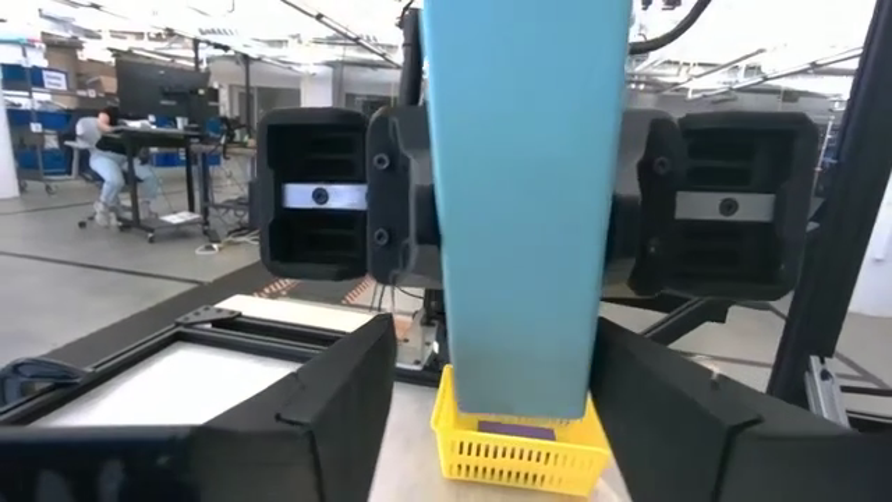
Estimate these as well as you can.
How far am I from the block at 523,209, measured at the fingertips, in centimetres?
About 3.8 centimetres straight-line.

